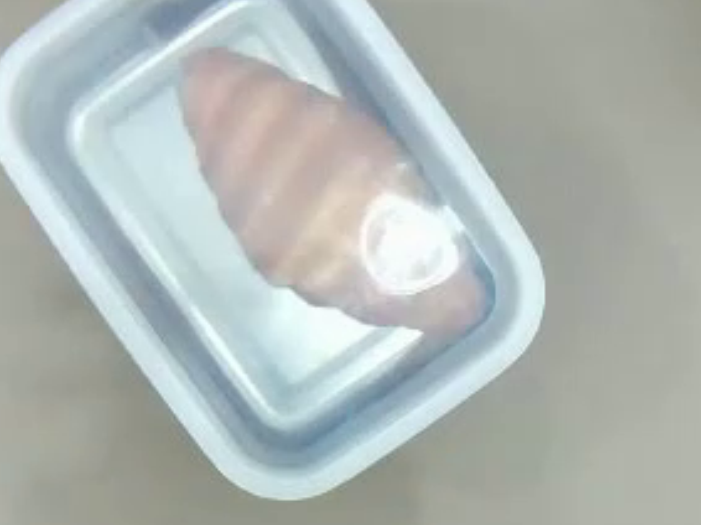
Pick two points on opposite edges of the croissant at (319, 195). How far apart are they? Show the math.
Real span ≈ 13.6 cm
Opposite edges: (217, 50), (412, 327)
Span in the image = √((412 - 217)² + (327 - 50)²) = 339 px
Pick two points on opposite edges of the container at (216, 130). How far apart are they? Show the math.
Real span ≈ 14.0 cm
Opposite edges: (102, 314), (427, 88)
Span in the image = √((427 - 102)² + (314 - 88)²) = 396 px
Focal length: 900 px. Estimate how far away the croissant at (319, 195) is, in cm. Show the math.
Depth = focal length × real span / span in the image = 900 × 13.6 / 339 = 36.1 cm
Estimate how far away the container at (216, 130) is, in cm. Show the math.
Depth = focal length × real span / span in the image = 900 × 14.0 / 396 = 31.8 cm
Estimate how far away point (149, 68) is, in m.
0.344
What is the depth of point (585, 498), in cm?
37.9
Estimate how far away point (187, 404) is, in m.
0.324
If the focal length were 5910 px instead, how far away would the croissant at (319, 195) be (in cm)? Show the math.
Depth = focal length × real span / span in the image = 5910 × 13.6 / 339 = 237.1 cm
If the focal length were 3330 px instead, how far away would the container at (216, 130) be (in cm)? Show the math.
Depth = focal length × real span / span in the image = 3330 × 14.0 / 396 = 117.7 cm
